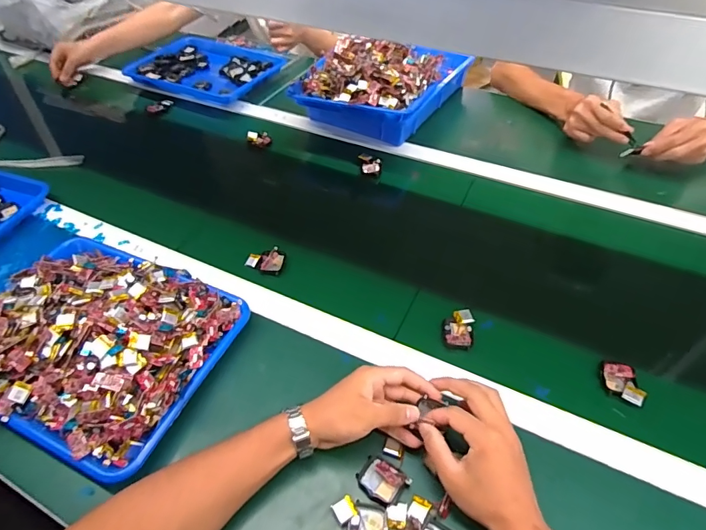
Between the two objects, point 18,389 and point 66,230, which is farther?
point 66,230

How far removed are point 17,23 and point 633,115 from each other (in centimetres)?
153.1

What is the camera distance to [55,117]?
134.9cm

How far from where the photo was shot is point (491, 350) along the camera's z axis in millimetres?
560

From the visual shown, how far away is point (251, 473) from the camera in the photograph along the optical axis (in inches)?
16.34

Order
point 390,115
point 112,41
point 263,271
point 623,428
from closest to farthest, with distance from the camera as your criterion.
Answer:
point 623,428
point 263,271
point 390,115
point 112,41

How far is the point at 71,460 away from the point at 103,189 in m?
0.55

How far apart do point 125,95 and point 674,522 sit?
1422 mm

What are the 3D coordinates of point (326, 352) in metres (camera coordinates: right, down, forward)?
(-0.035, 0.111, 0.568)

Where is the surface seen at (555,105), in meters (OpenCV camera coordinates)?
(0.393, -0.309, 0.879)

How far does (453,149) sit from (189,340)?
2.143 ft

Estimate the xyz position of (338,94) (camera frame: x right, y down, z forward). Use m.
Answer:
(-0.027, -0.304, 0.795)

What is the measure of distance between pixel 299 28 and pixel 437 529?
103.1 centimetres

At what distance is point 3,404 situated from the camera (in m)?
0.47

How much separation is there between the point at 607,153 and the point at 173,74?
929 mm

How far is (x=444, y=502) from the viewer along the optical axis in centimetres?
43.5

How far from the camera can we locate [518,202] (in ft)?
2.67

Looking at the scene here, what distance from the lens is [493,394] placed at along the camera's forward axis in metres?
0.44

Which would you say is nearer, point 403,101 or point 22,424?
point 22,424

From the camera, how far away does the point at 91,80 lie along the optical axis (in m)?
1.08

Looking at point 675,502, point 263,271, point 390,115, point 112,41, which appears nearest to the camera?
point 675,502

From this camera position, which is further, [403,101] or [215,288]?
[403,101]

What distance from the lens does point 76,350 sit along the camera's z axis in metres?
0.49
